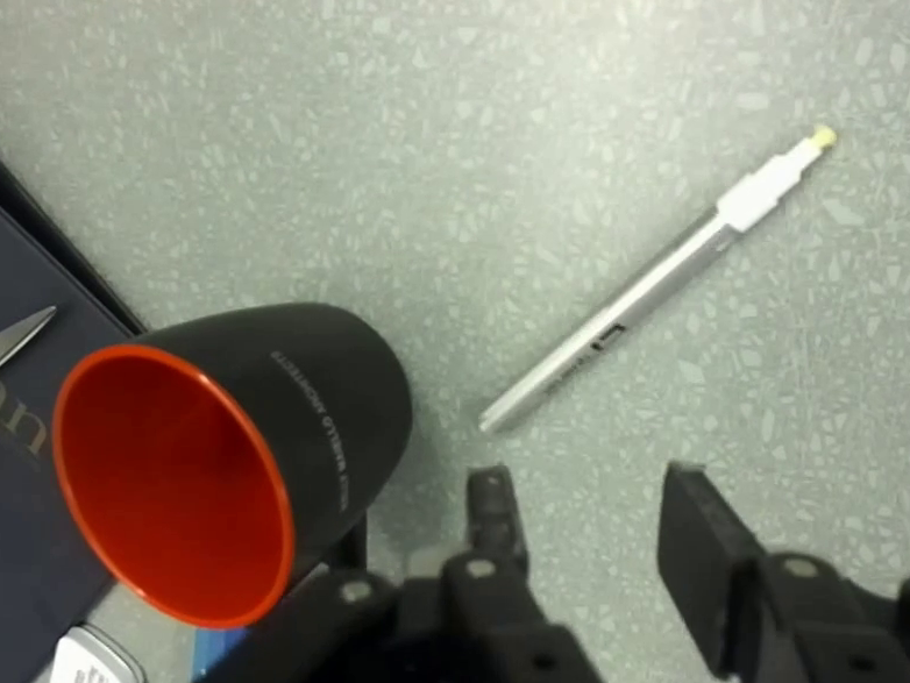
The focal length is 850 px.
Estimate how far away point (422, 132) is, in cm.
25.8
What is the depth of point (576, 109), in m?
0.234
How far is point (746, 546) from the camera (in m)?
0.136
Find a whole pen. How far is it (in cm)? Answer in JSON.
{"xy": [751, 199], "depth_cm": 22.0}
